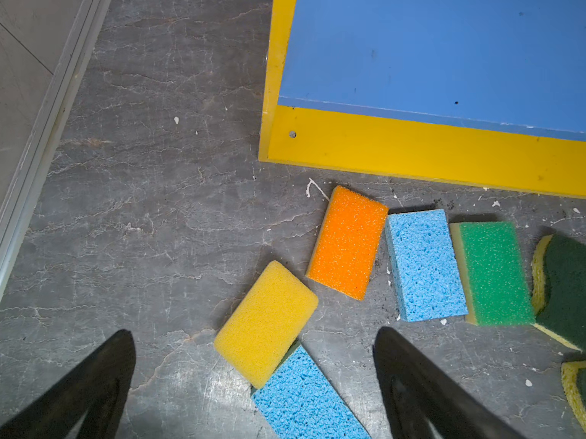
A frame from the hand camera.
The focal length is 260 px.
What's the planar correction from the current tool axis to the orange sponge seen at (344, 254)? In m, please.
0.110m right; 0.106m down
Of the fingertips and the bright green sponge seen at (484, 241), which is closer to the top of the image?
The bright green sponge seen at (484, 241)
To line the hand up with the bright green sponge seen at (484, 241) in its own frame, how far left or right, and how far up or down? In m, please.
0.285m right; 0.097m down
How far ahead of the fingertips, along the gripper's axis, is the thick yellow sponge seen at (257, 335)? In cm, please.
Approximately 13.0cm
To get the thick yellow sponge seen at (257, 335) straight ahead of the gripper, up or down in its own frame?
Down
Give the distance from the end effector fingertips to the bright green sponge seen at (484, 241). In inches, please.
Approximately 14.2in
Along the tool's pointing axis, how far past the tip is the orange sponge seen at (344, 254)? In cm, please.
Approximately 18.8cm
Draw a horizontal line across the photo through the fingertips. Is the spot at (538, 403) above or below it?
Below
